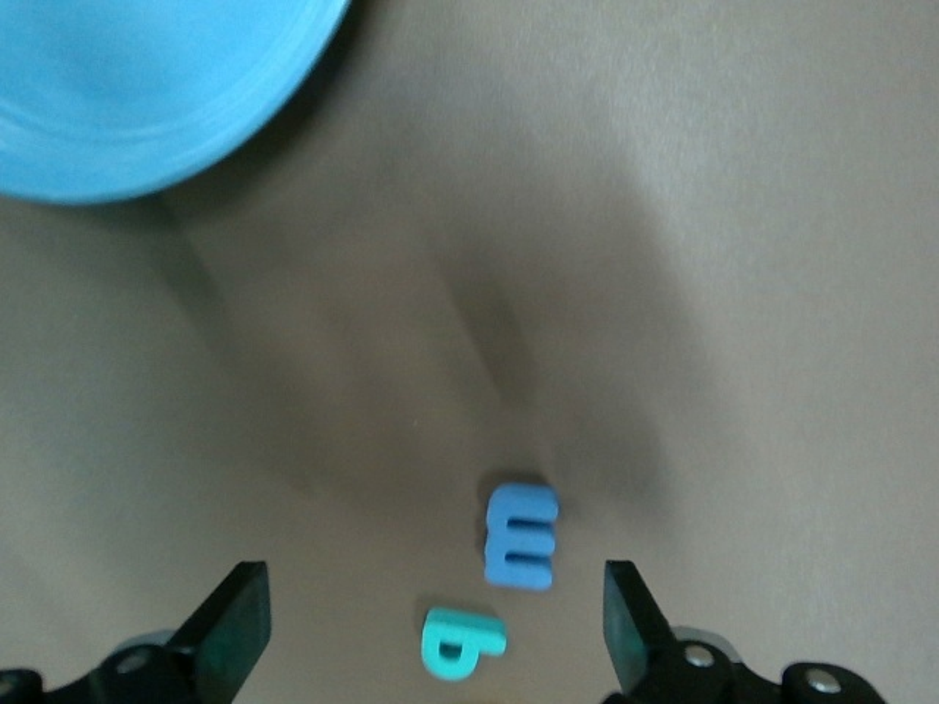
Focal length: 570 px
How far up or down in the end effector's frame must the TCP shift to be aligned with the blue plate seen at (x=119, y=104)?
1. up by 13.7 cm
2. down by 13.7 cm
1.
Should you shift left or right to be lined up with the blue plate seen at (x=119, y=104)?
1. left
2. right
1.
